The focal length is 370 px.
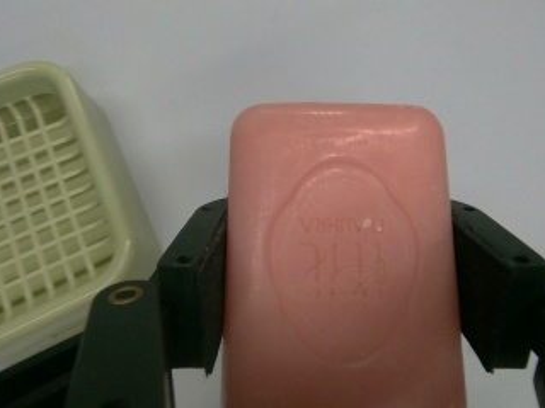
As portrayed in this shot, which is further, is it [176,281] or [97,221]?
[97,221]

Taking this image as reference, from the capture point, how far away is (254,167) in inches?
3.26

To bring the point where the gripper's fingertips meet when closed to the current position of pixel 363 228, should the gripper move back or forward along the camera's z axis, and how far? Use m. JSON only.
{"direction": "back", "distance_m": 0.034}

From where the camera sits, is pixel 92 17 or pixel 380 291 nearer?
pixel 380 291

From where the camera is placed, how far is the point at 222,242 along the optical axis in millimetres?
83

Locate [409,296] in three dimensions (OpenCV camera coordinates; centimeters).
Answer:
(2.9, 2.0, 7.6)

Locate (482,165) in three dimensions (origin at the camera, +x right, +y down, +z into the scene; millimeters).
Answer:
(114, -21, 192)

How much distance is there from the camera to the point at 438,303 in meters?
0.077

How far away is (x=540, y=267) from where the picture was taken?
64mm

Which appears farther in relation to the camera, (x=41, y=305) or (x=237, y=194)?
(x=41, y=305)

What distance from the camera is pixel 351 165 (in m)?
0.081

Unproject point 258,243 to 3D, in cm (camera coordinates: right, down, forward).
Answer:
(-0.3, 0.9, 8.0)

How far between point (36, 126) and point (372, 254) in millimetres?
185

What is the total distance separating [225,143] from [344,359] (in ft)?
0.483

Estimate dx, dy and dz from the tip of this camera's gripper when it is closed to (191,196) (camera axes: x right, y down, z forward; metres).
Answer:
(-0.057, -0.011, 0.079)

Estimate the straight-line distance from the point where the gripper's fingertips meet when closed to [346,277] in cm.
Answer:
3.6

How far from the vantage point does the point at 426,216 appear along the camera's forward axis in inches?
3.13

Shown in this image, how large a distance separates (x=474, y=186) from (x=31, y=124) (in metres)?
0.229

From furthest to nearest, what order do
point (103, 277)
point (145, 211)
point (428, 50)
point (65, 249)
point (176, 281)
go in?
point (428, 50)
point (145, 211)
point (65, 249)
point (103, 277)
point (176, 281)

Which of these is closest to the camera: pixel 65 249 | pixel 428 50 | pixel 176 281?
pixel 176 281

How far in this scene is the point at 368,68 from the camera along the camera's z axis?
0.215 metres

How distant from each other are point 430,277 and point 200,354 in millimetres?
50

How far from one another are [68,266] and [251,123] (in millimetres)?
124

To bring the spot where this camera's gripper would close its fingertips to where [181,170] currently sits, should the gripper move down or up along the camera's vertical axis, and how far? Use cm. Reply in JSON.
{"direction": "up", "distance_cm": 2.5}

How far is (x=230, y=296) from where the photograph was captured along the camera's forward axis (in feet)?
0.265

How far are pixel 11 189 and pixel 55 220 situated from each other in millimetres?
28

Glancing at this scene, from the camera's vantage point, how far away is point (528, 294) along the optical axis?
66 millimetres
